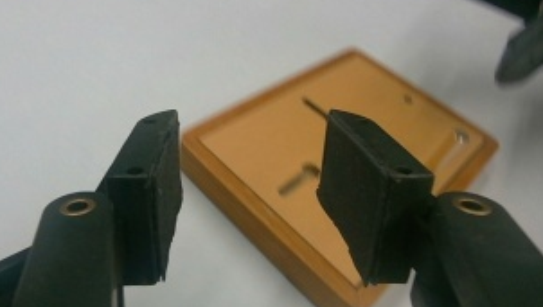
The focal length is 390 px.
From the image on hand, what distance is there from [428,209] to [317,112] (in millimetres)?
185

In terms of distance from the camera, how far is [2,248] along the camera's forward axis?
0.528ft

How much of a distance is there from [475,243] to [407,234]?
18mm

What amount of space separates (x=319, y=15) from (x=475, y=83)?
0.504 ft

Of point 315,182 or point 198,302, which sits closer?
point 198,302

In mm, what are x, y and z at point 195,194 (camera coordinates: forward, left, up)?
(208, 42, -22)

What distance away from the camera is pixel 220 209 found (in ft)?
0.676

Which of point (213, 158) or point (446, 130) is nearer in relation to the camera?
point (213, 158)

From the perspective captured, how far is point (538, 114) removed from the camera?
1.154ft

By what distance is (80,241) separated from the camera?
0.207ft

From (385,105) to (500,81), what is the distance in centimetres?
7.3

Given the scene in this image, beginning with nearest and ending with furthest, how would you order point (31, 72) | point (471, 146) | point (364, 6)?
point (31, 72)
point (471, 146)
point (364, 6)

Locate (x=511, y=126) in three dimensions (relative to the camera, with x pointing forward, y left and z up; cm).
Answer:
(32.8, -18.7, 2.1)

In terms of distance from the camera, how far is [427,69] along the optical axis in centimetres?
36.4

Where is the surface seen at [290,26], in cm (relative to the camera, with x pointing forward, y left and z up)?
(36.5, -1.6, 11.7)

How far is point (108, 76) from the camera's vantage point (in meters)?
0.259

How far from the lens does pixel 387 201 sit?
0.082 metres

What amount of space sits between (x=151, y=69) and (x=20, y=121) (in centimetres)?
9.6

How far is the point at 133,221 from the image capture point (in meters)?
0.078

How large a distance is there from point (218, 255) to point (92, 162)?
0.087m

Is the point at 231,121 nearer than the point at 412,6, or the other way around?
the point at 231,121

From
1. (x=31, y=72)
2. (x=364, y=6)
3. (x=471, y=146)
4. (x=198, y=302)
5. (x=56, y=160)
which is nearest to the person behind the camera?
(x=198, y=302)

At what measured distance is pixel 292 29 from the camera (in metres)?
0.360
